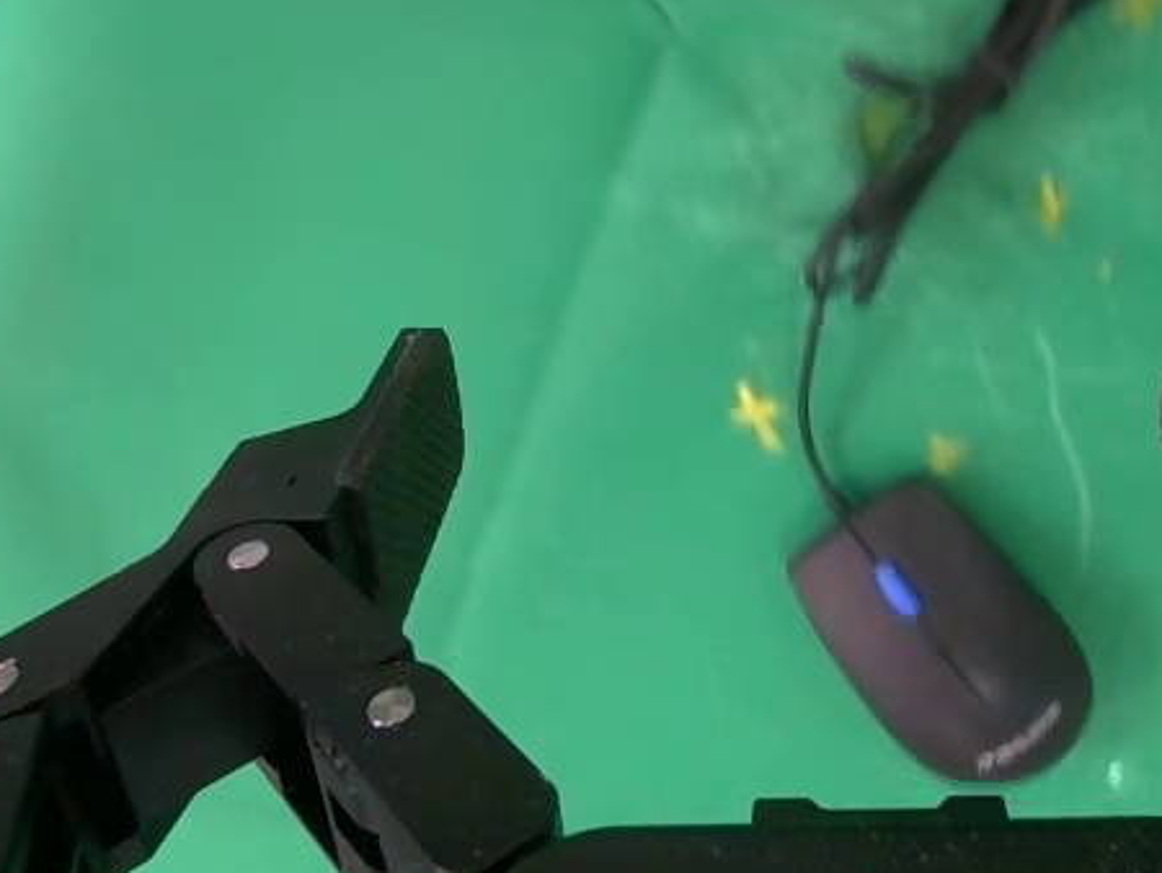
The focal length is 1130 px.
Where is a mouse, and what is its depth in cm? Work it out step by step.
Position in the image: (938, 626)
Opposite edges: (837, 525), (1054, 761)
Span in pixels = √((1054 - 837)² + (761 - 525)²) = 321 px
Actual span ≈ 9.5 cm
Depth = focal length · actual span / span in pixels = 1130 · 9.5 / 321 = 33.4 cm
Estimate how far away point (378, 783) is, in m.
0.074
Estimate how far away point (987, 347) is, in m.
0.308
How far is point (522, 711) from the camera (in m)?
0.325
